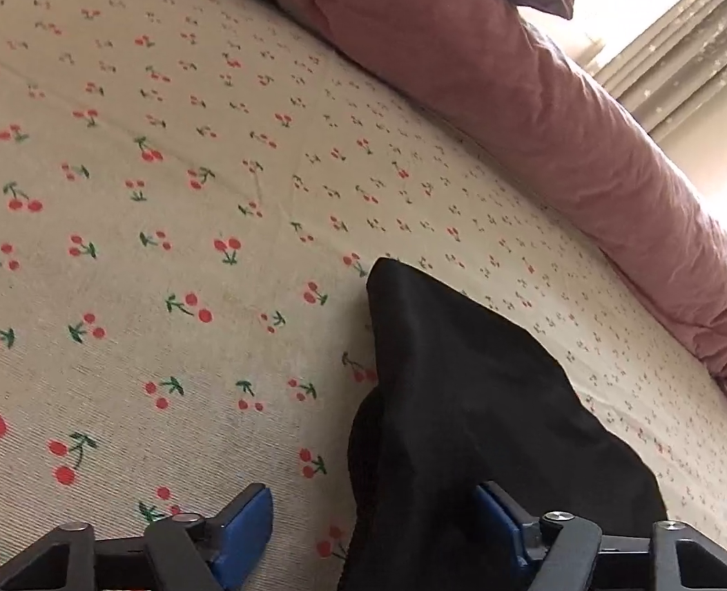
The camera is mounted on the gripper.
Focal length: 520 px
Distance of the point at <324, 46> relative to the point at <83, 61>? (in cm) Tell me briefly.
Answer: ~28.3cm
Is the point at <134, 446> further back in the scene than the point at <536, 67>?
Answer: no
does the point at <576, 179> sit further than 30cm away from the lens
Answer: yes
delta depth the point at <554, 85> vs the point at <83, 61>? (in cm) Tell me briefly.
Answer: About 28.8cm.
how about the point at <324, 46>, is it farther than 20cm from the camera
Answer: yes
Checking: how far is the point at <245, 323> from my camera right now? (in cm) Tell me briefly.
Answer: Looks like 17.6cm.
